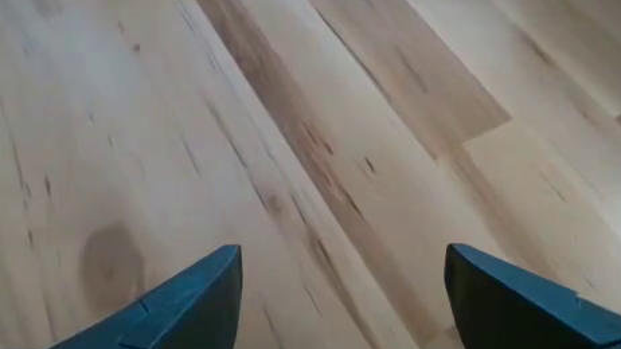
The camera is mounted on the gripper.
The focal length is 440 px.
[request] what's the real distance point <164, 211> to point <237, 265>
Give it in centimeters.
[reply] 4.5 centimeters
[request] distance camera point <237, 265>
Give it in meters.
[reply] 0.096 meters
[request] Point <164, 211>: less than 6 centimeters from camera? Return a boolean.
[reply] false
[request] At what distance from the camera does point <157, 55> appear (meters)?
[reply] 0.161 meters
